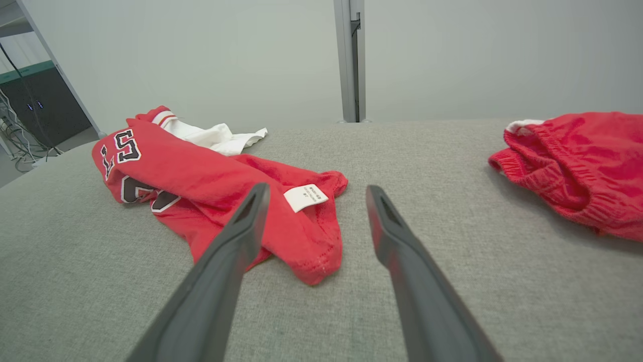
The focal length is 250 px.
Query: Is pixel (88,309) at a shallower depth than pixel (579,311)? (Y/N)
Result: N
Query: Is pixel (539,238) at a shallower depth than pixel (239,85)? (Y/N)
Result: Y
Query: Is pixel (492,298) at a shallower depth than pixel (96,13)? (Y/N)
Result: Y
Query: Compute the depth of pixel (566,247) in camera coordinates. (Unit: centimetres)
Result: 16.7
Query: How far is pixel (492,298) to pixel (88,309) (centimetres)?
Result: 28.6
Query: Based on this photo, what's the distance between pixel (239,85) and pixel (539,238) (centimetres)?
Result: 74.0
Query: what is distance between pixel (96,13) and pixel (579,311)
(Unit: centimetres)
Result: 111.2
